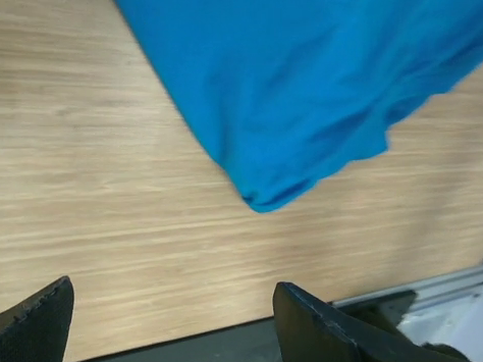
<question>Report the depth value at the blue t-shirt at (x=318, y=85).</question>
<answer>The blue t-shirt at (x=318, y=85) has a depth from the camera of 0.250 m.</answer>
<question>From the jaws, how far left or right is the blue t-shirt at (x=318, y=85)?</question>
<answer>Centering the tool tip on the blue t-shirt at (x=318, y=85) calls for a sideways translation of 0.088 m to the right.</answer>
